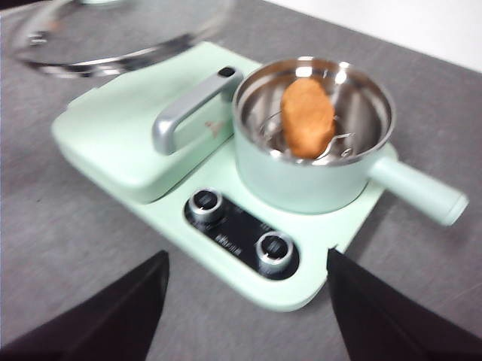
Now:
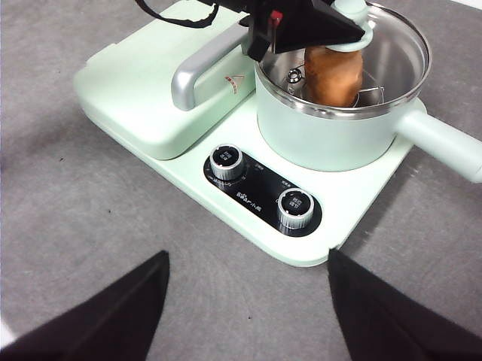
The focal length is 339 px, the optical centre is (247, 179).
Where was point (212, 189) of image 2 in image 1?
[192, 232]
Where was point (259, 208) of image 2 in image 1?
[238, 251]
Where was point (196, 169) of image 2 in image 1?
[176, 212]
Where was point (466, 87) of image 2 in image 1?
[433, 131]
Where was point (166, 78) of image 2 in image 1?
[147, 122]
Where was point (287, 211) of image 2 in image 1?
[266, 254]
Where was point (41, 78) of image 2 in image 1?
[22, 118]
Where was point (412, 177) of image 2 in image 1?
[386, 217]
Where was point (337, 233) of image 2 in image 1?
[315, 276]
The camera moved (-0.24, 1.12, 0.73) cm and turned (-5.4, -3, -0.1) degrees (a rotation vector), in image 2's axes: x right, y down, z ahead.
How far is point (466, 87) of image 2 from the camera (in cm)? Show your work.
In image 1: (433, 131)
Lens distortion: small
With the camera's turn undone = (433, 131) rotated by (5.4, 3, 0.1) degrees = (461, 96)
Shift in y = 96 - 87 = 9 px, too small to triangulate
Estimated depth ≈ 48.5 cm
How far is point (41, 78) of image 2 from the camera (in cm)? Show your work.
In image 1: (22, 118)
Lens distortion: small
With the camera's turn undone = (22, 118) rotated by (5.4, 3, 0.1) degrees = (42, 87)
Shift in y = 87 - 78 = 9 px, too small to triangulate
Estimated depth ≈ 53.5 cm
